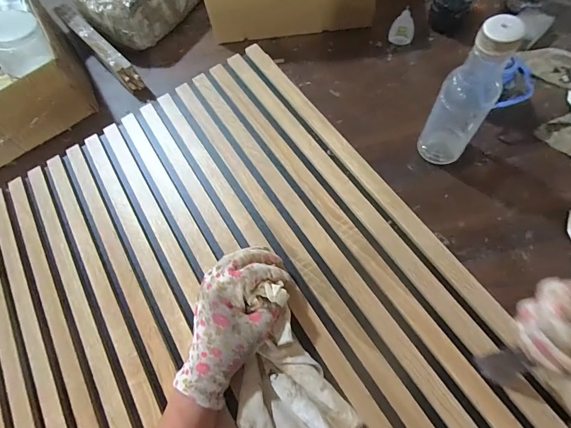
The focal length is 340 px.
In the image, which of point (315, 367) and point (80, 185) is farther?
point (80, 185)

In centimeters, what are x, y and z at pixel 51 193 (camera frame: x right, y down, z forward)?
(-32.0, -2.9, 44.4)

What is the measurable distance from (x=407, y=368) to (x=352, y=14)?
0.59 metres

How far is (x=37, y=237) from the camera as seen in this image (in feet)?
1.37

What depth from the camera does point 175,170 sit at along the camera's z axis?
44.4cm

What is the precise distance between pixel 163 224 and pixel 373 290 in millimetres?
258

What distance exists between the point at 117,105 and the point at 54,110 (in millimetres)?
107

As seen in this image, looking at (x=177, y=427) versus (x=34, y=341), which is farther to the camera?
(x=34, y=341)

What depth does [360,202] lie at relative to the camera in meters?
0.40

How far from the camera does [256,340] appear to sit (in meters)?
0.31

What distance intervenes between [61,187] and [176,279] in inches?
8.79

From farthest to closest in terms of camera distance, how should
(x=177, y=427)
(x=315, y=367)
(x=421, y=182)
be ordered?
(x=421, y=182) > (x=315, y=367) > (x=177, y=427)

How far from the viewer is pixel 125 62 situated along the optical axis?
599mm

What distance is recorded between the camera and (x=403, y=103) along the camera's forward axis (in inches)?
22.64

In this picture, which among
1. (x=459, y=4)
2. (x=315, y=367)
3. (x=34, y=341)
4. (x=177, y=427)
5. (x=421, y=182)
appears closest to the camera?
(x=177, y=427)

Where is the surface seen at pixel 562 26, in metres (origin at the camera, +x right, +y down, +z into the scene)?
(0.473, -0.321, 0.616)

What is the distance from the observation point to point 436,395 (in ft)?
1.05

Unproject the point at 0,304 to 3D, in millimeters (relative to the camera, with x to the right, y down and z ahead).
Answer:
(-342, 108, 383)

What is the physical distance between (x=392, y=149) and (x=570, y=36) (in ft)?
1.25

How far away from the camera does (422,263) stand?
37.2 centimetres

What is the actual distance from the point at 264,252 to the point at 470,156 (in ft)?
1.21

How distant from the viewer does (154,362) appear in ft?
1.15

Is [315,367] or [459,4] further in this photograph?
[459,4]
